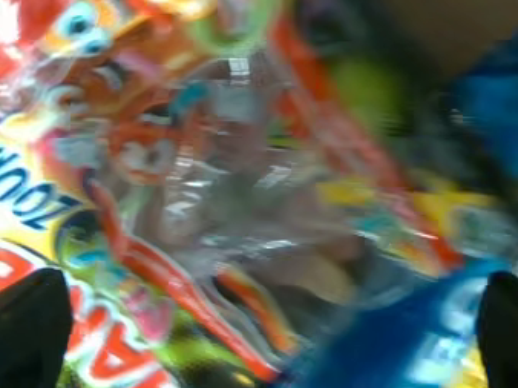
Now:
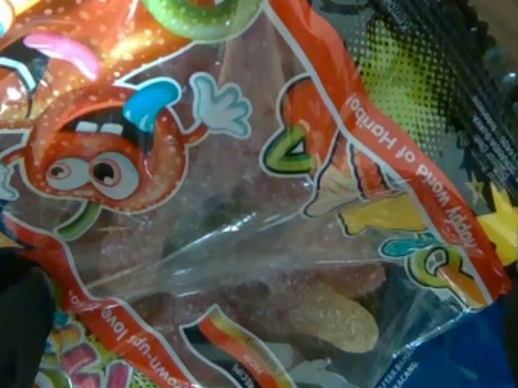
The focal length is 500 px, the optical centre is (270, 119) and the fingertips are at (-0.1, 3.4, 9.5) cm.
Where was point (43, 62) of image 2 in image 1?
[124, 71]
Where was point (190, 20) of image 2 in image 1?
[217, 43]
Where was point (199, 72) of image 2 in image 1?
[219, 80]
